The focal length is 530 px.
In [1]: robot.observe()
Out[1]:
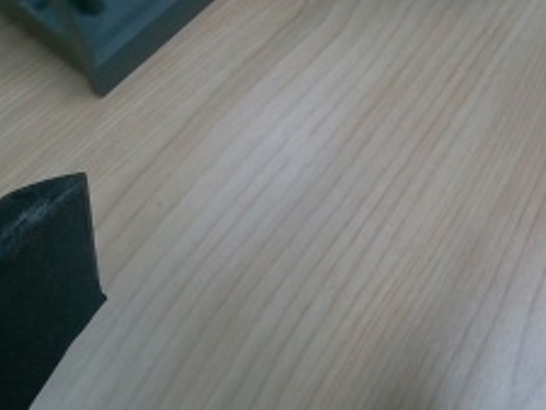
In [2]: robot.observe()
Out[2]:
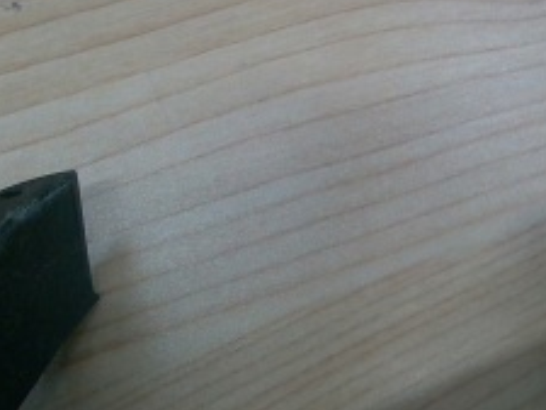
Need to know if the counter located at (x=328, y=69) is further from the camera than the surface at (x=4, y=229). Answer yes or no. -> yes
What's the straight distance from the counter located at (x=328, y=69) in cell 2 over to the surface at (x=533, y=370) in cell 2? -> approximately 2.9 inches
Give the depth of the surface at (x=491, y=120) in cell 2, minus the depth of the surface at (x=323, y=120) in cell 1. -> -2.7 inches
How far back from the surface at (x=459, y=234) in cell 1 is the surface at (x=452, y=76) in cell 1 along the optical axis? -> approximately 1.2 inches
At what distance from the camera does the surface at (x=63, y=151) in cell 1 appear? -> approximately 6.9 inches
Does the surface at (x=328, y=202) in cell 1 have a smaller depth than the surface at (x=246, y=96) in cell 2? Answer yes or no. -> no
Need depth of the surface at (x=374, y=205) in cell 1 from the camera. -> approximately 6.4 inches
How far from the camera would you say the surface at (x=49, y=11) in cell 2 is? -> approximately 5.0 inches
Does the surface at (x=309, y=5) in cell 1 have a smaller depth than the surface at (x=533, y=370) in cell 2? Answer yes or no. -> no
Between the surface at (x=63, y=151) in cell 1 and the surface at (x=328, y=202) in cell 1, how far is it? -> approximately 3.5 inches
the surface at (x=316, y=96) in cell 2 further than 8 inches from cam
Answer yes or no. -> no
